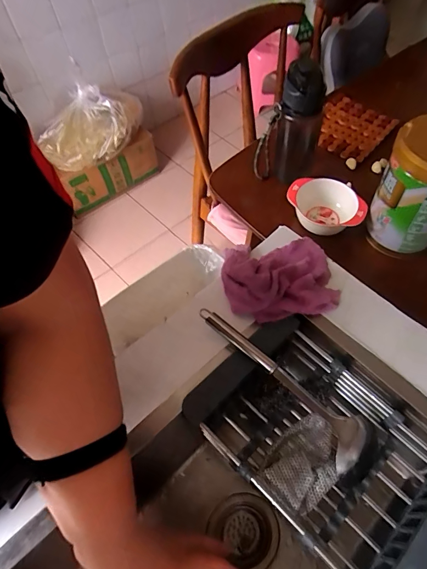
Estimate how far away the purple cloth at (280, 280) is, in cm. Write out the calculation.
Opposite edges: (224, 290), (330, 273)
Actual span ≈ 15.4 cm
Span in pixels = √((330 − 224)² + (290 − 273)²) = 107 px
Focal length ≈ 360 px
Distance = focal length × actual span / span in pixels = 360 × 15.4 / 107 = 51.8 cm
